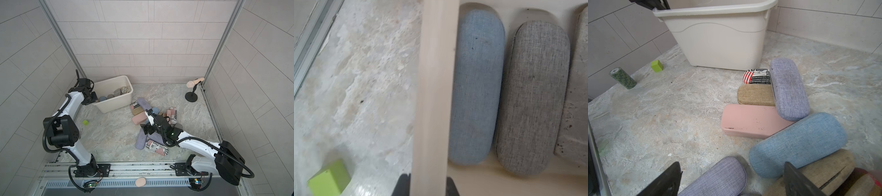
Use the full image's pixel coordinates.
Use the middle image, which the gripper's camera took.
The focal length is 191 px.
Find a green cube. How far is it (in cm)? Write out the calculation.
Pixel: (328, 183)
Edges: (321, 169), (338, 195)
Size in pixels = sqrt((338 - 321)^2 + (195 - 169)^2) = 31 px
Actual size: about 3.4 cm
Distance = focal length * actual size / size in pixels = 191 * 3.4 / 31 = 20.9 cm
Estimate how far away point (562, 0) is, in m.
0.176
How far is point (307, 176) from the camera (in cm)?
24.3
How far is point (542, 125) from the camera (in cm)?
16.8
